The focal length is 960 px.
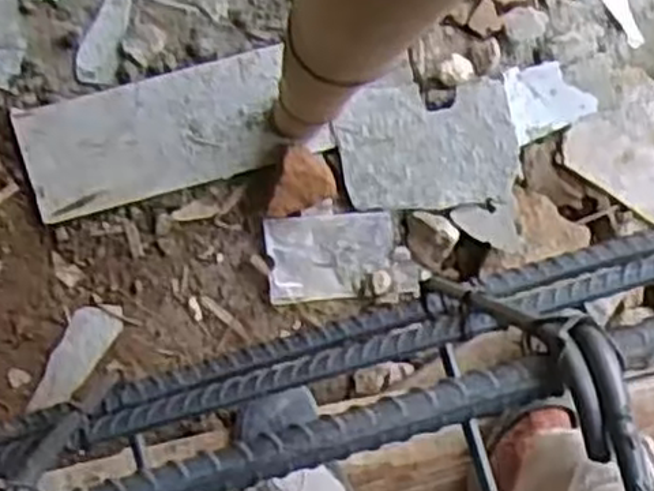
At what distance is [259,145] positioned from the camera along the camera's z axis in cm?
130.4

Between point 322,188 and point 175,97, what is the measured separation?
0.234 metres

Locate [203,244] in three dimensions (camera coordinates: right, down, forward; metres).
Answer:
(-0.170, -0.001, 1.324)

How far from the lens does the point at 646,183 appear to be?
51.51 inches

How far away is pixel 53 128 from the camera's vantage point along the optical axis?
130.2 centimetres

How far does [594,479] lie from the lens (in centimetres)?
70.8

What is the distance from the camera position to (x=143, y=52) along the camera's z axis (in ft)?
4.260

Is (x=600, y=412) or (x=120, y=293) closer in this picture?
(x=600, y=412)

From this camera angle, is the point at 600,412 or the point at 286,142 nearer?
the point at 600,412

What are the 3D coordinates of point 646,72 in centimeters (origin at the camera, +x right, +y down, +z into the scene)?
(43.4, -23.4, 130.1)

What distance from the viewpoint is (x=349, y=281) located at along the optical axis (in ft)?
4.364

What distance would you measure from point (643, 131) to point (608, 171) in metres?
0.074

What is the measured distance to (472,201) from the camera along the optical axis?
130.0 cm

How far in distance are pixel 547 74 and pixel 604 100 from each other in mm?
87

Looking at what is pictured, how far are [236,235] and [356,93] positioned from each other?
0.834ft

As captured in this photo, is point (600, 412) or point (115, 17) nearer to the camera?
point (600, 412)

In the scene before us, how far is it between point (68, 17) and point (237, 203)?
0.338 m

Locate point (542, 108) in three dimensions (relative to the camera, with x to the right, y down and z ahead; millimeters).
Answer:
(290, -184, 1288)

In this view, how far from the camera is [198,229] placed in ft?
4.344

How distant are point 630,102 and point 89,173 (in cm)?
74.0

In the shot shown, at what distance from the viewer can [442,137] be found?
1.289 metres
